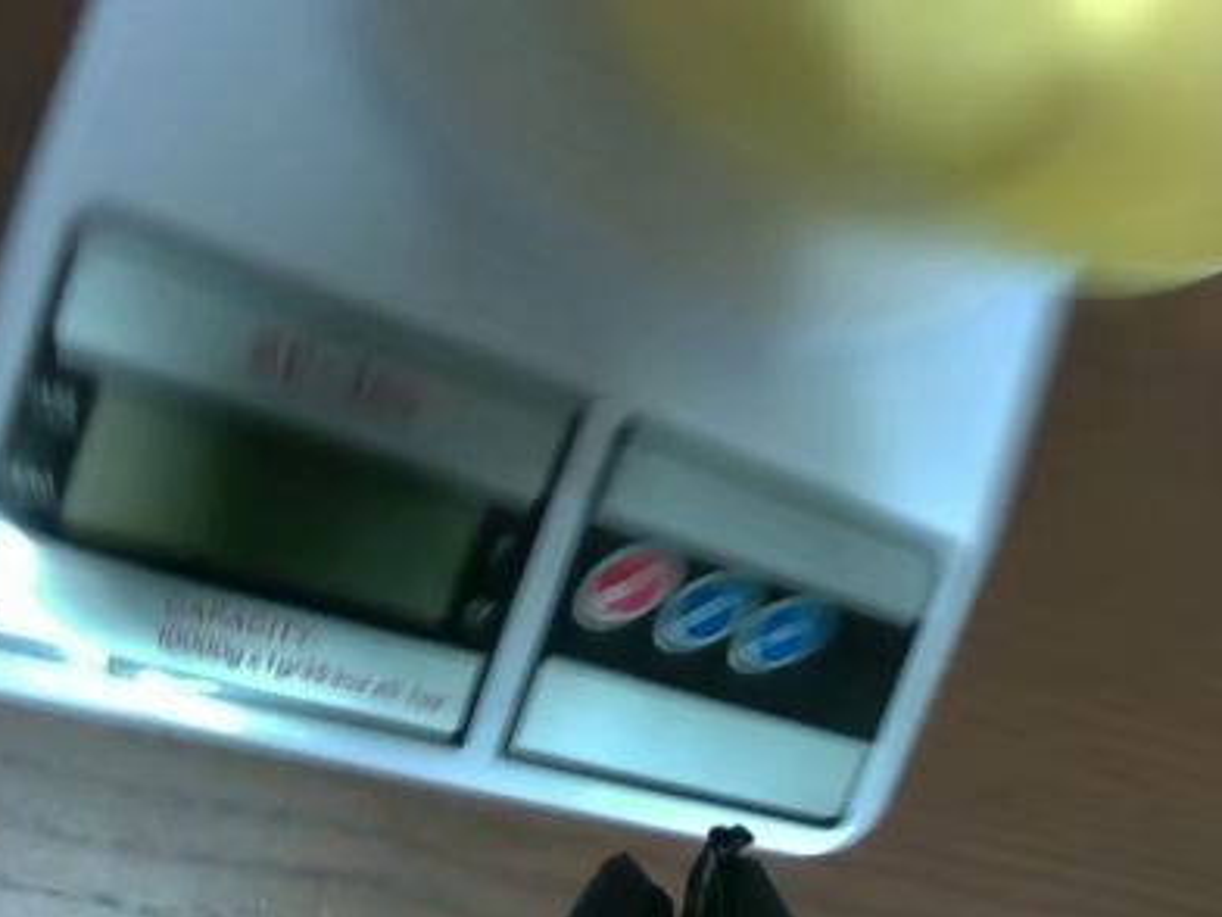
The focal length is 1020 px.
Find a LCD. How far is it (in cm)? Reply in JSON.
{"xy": [216, 494], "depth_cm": 13.2}
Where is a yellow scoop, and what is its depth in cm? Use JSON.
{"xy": [1145, 135], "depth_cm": 14.1}
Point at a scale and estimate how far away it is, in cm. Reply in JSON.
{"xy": [472, 488], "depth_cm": 14.4}
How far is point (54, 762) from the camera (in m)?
0.143
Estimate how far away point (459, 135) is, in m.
0.133
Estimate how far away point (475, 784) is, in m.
0.154
